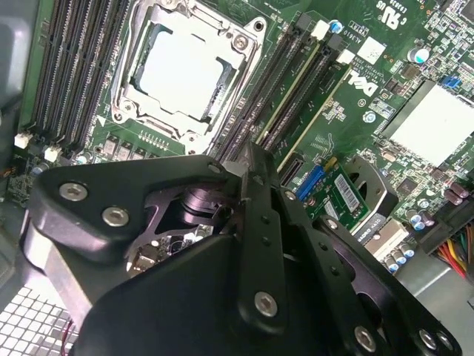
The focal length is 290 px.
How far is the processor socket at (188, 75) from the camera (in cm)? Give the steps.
True span ≈ 7.3 cm
Edges: (126, 60), (241, 89)
Apparent span = sqrt((241 - 126)^2 + (89 - 60)^2) = 119 px
Distance = focal length * true span / apparent span = 290 * 7.3 / 119 = 17.8 cm
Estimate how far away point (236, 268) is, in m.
0.074
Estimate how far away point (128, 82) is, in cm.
18.5
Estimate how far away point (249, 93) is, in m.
0.190
